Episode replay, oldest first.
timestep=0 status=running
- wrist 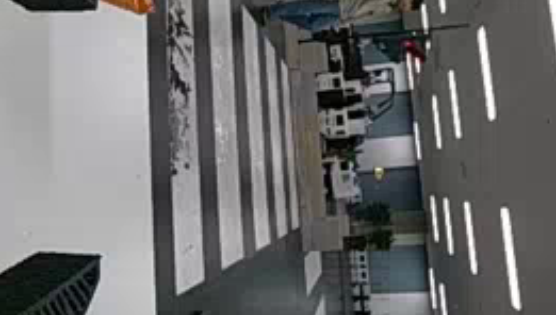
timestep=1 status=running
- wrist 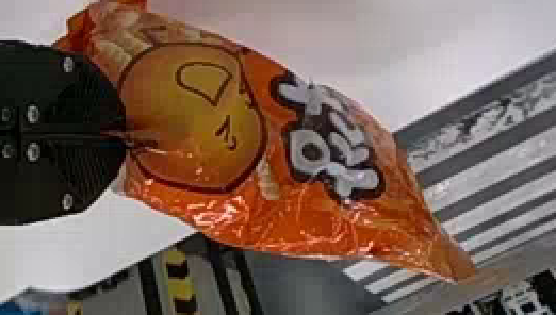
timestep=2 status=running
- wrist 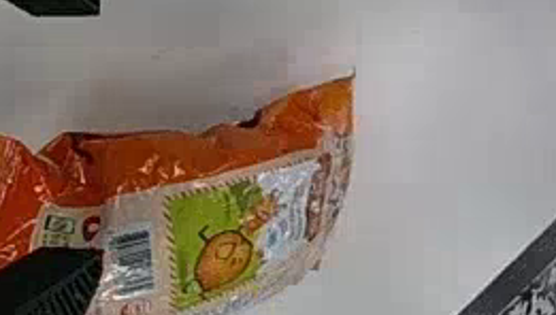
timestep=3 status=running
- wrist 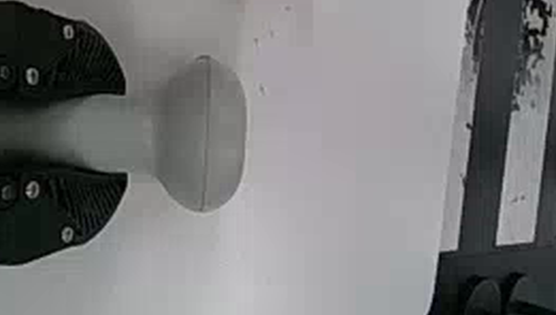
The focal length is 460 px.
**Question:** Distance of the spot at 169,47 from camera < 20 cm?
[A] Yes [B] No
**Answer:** [B] No

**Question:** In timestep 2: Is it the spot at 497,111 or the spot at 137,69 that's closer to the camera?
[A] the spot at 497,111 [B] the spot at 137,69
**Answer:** [B] the spot at 137,69

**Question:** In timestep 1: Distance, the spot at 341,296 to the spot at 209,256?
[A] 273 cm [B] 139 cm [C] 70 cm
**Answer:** [A] 273 cm

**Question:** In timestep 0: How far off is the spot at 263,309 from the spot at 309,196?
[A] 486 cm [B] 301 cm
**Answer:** [B] 301 cm

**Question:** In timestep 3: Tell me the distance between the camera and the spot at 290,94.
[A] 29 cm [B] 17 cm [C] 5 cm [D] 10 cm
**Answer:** [A] 29 cm

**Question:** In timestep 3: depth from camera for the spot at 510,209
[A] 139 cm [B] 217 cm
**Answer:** [B] 217 cm

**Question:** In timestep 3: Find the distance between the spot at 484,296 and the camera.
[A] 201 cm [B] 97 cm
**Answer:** [A] 201 cm

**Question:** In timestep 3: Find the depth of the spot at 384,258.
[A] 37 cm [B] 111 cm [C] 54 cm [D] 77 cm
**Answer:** [A] 37 cm

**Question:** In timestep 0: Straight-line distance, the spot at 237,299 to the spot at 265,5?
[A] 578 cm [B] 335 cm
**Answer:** [B] 335 cm

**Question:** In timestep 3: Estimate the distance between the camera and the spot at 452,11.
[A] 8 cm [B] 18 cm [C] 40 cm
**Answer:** [C] 40 cm

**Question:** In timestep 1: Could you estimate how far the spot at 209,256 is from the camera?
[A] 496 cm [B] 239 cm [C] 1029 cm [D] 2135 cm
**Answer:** [B] 239 cm

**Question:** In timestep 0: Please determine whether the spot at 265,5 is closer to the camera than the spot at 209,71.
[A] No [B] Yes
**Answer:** [A] No

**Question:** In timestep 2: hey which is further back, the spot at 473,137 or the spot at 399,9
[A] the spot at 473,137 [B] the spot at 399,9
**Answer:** [A] the spot at 473,137

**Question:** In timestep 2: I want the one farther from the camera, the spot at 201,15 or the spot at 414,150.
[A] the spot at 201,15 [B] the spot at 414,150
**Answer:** [B] the spot at 414,150

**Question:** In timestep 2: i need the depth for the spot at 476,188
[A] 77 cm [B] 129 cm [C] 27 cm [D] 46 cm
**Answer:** [D] 46 cm

